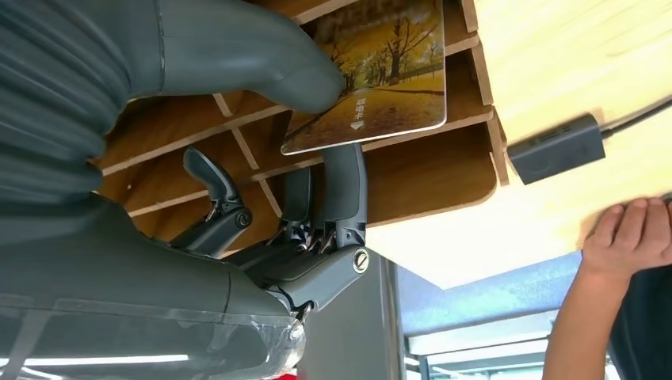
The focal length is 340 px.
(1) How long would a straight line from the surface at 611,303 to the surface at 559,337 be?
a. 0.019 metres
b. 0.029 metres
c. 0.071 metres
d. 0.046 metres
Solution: c
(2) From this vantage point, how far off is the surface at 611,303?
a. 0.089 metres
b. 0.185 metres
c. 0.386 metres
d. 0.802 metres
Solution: c
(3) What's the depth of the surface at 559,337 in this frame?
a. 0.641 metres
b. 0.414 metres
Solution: b
